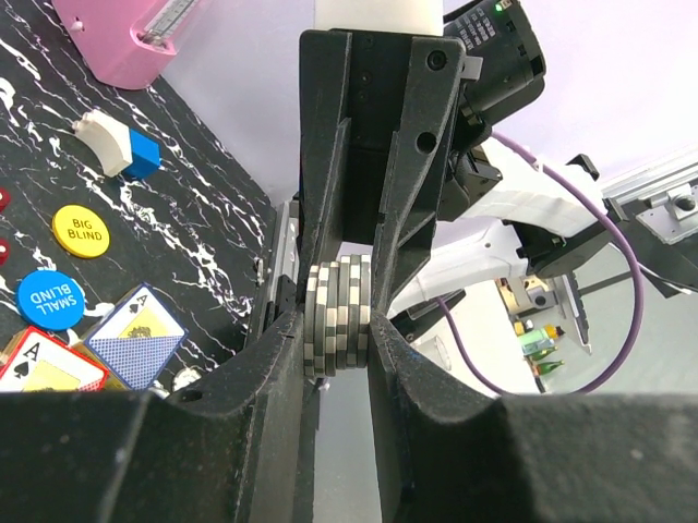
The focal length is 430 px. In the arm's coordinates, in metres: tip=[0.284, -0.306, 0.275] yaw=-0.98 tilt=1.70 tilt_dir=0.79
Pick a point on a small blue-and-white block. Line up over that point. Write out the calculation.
Small blue-and-white block: pixel (115, 147)
Spot straight below the gripper: left of the picture
Offset right in the picture ≈ -0.077 m, after correcting for the viewing angle (in raw pixels, the point is right of the landing spot)
Offset up in the picture ≈ 0.307 m
Picture right, in the arm's axes = (cos(yaw), sin(yaw)) = (cos(-0.98), sin(-0.98)) = (0.557, -0.830)
Picture up, in the arm's axes = (-sin(yaw), cos(yaw)) = (0.830, 0.557)
Move = offset right × picture right + offset up × picture up = -0.077 × (0.557, -0.830) + 0.307 × (0.830, 0.557) = (0.212, 0.235) m
Target = tip + move = (0.284, -0.306) + (0.212, 0.235) = (0.496, -0.071) m
Length of the move = √(0.212² + 0.235²) = 0.316 m
Already lined up (within 0.02 m)? 0.316 ≥ 0.02, so no
